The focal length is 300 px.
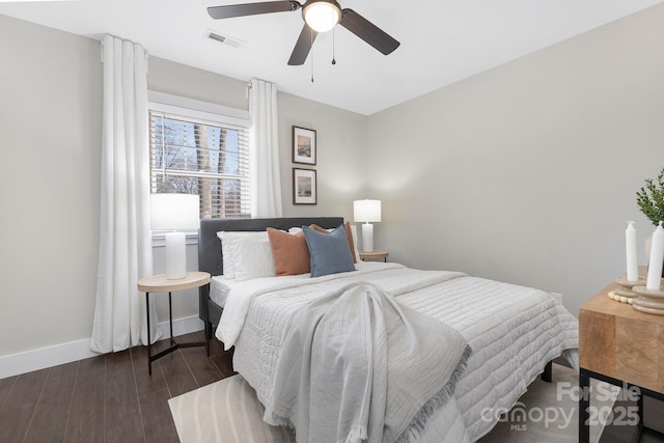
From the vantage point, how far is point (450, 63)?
3.02 m

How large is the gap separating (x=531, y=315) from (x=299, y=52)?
2274 millimetres

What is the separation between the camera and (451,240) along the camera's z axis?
11.6 ft

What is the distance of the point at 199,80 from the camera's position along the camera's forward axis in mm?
3074

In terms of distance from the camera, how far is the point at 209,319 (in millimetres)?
2621

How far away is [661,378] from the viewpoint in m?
0.99

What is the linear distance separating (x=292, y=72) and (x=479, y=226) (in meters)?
2.62

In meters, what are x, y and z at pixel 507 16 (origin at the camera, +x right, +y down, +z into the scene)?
(1.35, -1.58, 2.30)

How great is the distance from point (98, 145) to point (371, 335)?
109 inches

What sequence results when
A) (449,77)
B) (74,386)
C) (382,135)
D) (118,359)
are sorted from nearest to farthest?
(74,386) < (118,359) < (449,77) < (382,135)

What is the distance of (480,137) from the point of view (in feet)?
10.6

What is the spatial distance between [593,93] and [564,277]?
1.58m

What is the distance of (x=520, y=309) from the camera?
1.68 m

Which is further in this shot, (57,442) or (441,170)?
(441,170)

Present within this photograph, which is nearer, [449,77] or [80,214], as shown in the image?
[80,214]

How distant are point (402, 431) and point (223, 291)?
1833 millimetres

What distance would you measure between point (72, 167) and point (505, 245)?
13.2ft

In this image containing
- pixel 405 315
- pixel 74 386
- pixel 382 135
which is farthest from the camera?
pixel 382 135

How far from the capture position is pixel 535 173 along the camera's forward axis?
9.29ft

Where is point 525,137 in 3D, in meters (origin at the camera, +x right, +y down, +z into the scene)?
(1.87, -0.81, 2.89)

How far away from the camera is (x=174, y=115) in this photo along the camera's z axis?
2955 mm

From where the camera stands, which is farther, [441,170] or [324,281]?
[441,170]

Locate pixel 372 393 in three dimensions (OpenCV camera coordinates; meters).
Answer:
(0.15, 0.62, 1.07)
